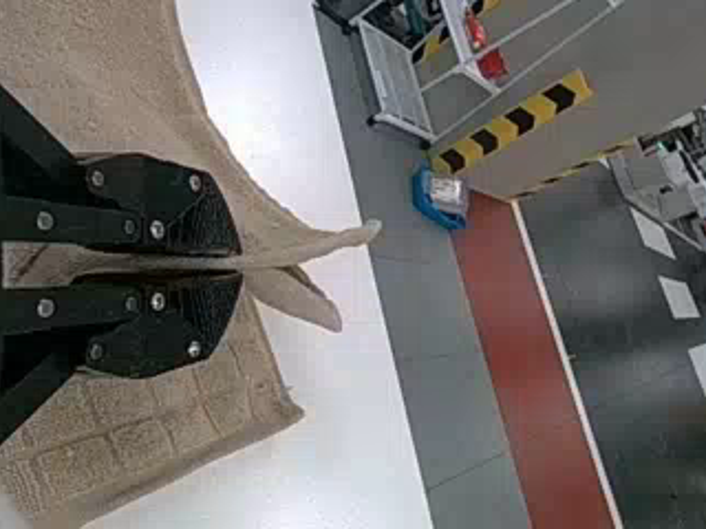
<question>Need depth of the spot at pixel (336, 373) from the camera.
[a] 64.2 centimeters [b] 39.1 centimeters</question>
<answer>[b]</answer>
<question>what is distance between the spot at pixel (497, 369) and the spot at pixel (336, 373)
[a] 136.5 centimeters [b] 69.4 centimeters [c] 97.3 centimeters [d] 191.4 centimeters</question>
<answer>[d]</answer>
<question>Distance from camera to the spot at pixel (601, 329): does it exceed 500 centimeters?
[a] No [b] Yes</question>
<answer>[a]</answer>
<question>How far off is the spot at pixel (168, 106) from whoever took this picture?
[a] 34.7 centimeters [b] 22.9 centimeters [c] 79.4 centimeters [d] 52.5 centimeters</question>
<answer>[a]</answer>
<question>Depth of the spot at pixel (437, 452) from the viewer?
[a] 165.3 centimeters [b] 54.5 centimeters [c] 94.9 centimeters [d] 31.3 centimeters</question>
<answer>[a]</answer>
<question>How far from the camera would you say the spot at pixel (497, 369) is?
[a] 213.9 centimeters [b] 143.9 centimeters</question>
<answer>[a]</answer>
